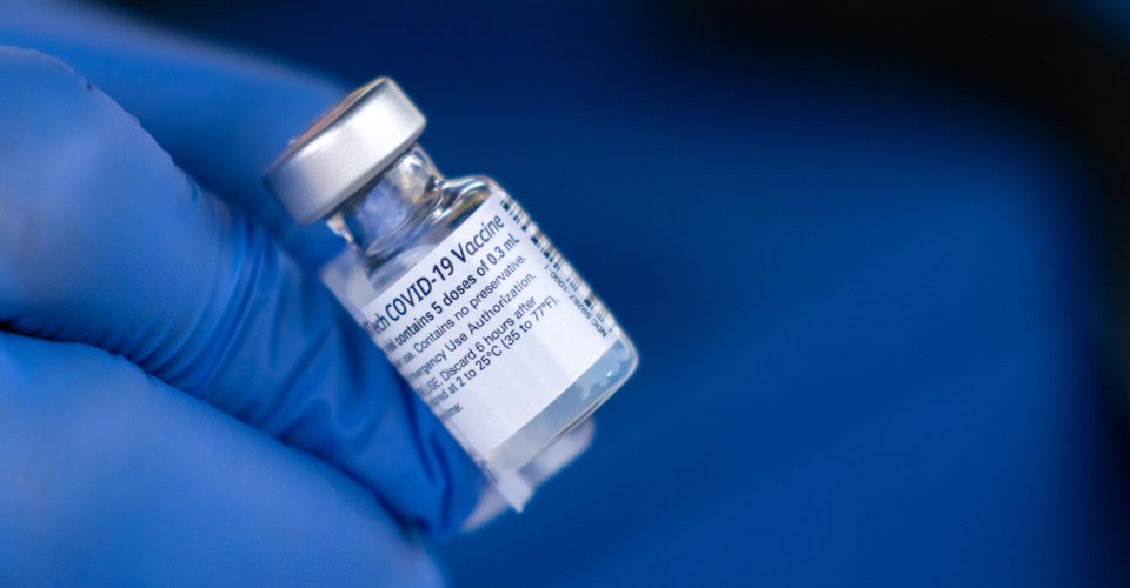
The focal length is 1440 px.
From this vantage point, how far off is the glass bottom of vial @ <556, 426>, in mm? 118
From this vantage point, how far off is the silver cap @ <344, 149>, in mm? 111
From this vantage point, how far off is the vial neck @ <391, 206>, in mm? 119
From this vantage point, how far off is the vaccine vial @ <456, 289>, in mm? 113
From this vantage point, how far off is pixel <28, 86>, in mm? 108
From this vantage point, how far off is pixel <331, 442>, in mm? 127
